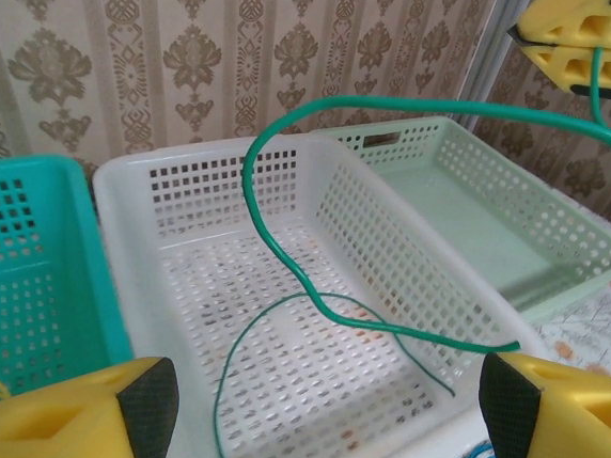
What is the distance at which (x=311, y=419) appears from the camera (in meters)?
0.34

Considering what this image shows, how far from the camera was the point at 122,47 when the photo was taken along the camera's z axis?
0.42 metres

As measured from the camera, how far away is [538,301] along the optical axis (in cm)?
47.6

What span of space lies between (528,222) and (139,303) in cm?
49.2

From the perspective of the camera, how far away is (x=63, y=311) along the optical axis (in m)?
0.38

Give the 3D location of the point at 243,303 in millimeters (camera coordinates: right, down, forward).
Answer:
(-62, 74, 416)

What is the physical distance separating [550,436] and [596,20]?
183 millimetres

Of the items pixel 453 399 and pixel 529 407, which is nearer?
pixel 529 407

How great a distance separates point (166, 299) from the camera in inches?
15.96

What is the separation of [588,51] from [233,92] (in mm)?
422

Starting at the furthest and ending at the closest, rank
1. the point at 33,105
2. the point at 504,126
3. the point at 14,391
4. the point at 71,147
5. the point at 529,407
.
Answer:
the point at 504,126 → the point at 71,147 → the point at 33,105 → the point at 14,391 → the point at 529,407

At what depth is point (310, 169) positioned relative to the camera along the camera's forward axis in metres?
0.49

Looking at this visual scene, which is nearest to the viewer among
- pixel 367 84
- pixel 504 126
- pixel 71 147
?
pixel 71 147

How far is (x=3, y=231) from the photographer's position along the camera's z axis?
1.299ft

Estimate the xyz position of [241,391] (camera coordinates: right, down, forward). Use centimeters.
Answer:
(-5.2, 13.4, 34.8)

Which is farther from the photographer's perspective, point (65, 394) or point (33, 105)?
point (33, 105)

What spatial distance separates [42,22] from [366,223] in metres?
0.36

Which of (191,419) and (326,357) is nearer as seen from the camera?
(191,419)

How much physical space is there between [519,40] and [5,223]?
43.2 cm

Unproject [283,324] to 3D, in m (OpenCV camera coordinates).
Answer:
(-0.021, 0.091, 0.402)

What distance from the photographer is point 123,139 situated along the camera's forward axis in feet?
1.59

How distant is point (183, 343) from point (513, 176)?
464 mm

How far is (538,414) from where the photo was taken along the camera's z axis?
2.75 inches
